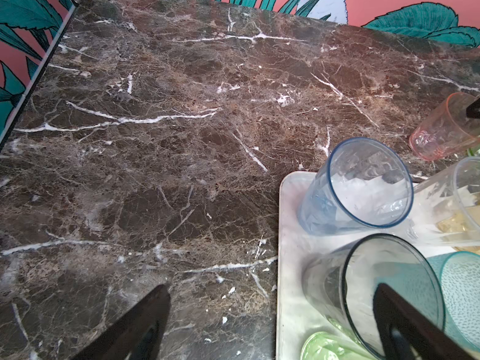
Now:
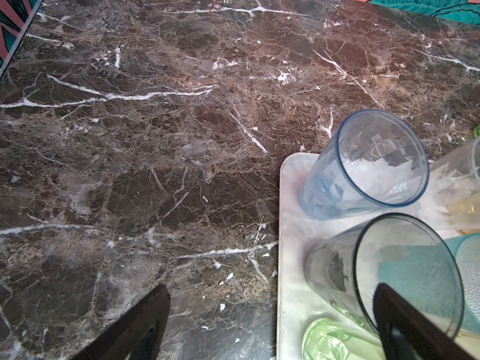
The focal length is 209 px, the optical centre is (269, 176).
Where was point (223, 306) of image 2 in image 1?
[225, 319]
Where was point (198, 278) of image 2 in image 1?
[202, 291]
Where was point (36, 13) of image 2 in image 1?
[57, 44]
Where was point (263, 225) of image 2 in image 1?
[264, 241]
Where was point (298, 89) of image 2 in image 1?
[297, 110]
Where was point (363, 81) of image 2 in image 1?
[359, 101]
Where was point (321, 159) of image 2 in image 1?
[317, 180]
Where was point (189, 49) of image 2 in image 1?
[196, 74]
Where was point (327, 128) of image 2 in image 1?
[324, 147]
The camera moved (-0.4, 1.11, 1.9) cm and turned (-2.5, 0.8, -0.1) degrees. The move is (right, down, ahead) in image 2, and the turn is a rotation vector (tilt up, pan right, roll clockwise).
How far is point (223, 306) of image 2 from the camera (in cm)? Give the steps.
In image 1: (225, 319)
Lens distortion: small, but non-square pixels can throw off triangulation
Depth: about 24.2 cm
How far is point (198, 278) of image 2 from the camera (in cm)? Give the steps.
In image 1: (202, 291)
Lens distortion: small, but non-square pixels can throw off triangulation
Depth: about 24.7 cm
